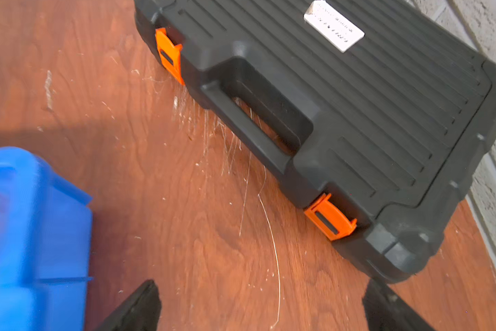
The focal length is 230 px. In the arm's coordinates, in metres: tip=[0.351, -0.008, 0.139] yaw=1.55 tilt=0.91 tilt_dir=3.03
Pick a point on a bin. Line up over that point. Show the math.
Bin: at (15, 243)
Spot straight below the gripper: (241, 282)
Offset right in the picture ~ -0.126 m
Offset up in the picture ~ 0.020 m
Picture right, in the arm's axes = (cos(yaw), sin(yaw)) = (cos(1.55), sin(1.55)) = (0.021, 1.000)
Picture up, in the arm's axes = (-sin(yaw), cos(yaw)) = (-1.000, 0.021)
Move = offset right * picture right + offset up * picture up = -0.126 * (0.021, 1.000) + 0.020 * (-1.000, 0.021) = (-0.023, -0.126) m
Target = tip + move = (0.351, -0.008) + (-0.023, -0.126) = (0.328, -0.134) m
Distance to move = sqrt((-0.023)**2 + (-0.126)**2) = 0.128 m
Already lined up (within 0.02 m)? 0.128 >= 0.02, so no
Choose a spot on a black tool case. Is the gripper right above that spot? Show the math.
Black tool case: at (337, 100)
Spot straight below the gripper: (241, 282)
Offset right in the picture ~ 0.081 m
Offset up in the picture ~ 0.144 m
Picture right, in the arm's axes = (cos(yaw), sin(yaw)) = (cos(1.55), sin(1.55)) = (0.021, 1.000)
Picture up, in the arm's axes = (-sin(yaw), cos(yaw)) = (-1.000, 0.021)
Move = offset right * picture right + offset up * picture up = 0.081 * (0.021, 1.000) + 0.144 * (-1.000, 0.021) = (-0.142, 0.084) m
Target = tip + move = (0.351, -0.008) + (-0.142, 0.084) = (0.209, 0.076) m
Distance to move = sqrt((-0.142)**2 + 0.084**2) = 0.165 m
Lined up (within 0.02 m)? 0.165 >= 0.02, so no
